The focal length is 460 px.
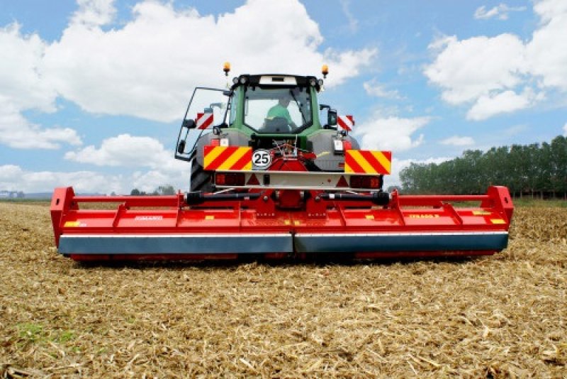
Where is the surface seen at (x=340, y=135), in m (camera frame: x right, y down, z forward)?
(0.79, -0.75, 6.43)

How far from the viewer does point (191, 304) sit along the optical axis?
3535 mm

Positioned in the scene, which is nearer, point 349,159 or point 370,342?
point 370,342

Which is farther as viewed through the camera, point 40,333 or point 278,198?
point 278,198

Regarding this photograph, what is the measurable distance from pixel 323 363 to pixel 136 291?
2.15 meters

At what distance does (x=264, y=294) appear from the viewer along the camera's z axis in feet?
12.5

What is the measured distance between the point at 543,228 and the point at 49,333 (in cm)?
985

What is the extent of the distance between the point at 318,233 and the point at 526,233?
237 inches

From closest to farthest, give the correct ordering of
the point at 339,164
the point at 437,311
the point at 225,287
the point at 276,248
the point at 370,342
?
1. the point at 370,342
2. the point at 437,311
3. the point at 225,287
4. the point at 276,248
5. the point at 339,164

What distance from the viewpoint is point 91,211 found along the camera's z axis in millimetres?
5289

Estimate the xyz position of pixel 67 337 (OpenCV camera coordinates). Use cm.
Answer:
(-130, 89, 280)

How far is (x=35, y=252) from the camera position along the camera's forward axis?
6.24 metres

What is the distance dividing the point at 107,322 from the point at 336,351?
1561mm

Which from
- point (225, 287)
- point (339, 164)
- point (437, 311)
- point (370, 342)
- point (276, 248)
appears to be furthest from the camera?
point (339, 164)

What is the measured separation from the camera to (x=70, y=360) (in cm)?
250

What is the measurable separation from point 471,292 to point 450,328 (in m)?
1.05

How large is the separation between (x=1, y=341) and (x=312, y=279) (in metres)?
2.55

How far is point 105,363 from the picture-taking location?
246 centimetres

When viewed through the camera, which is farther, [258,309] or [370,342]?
[258,309]

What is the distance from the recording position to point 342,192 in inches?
236

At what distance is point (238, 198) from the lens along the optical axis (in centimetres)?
542

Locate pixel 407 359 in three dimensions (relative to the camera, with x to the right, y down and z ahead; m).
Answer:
(0.66, 0.91, 2.49)

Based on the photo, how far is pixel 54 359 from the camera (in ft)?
8.18
